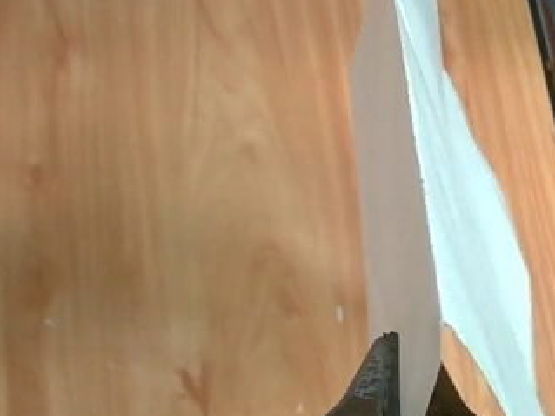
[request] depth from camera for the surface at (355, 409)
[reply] It's roughly 101 millimetres from the lens.
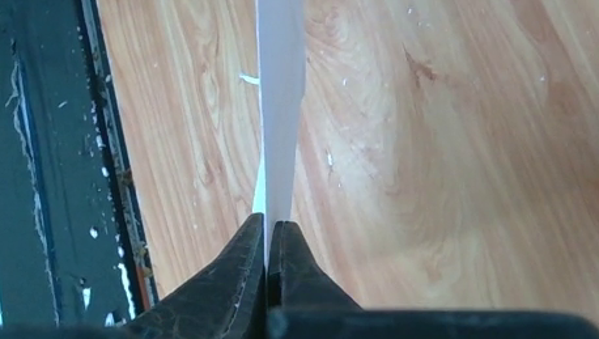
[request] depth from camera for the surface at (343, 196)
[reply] It's roughly 318 millimetres from the lens.
